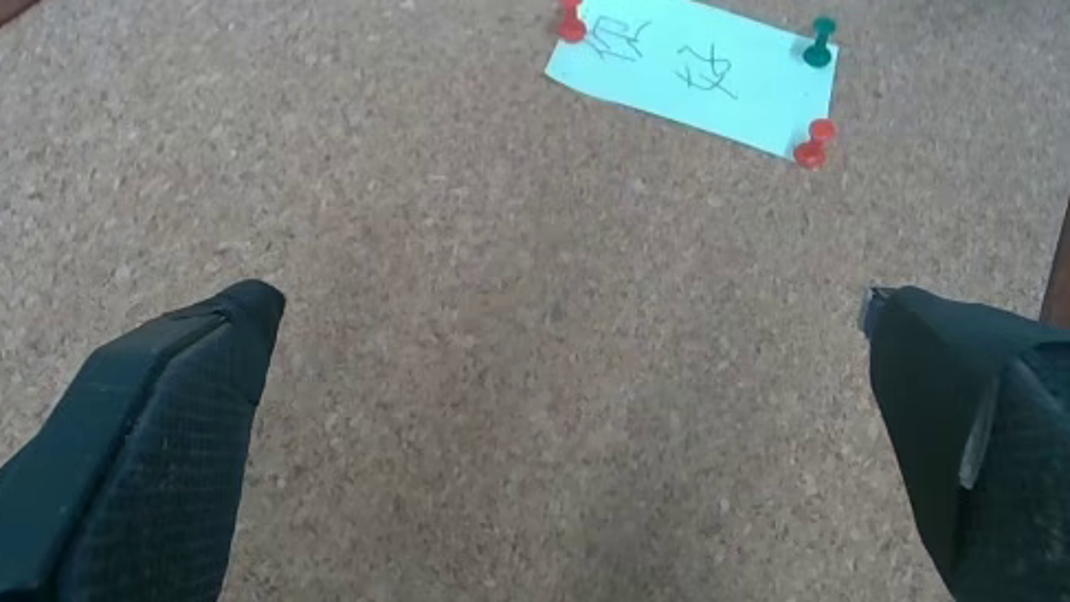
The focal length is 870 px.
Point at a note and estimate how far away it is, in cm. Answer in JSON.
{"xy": [706, 67], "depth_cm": 24.2}
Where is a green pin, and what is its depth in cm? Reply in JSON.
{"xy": [818, 56], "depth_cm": 24.5}
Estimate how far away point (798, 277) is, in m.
0.203
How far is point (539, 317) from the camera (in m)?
0.190
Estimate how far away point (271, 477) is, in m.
0.164
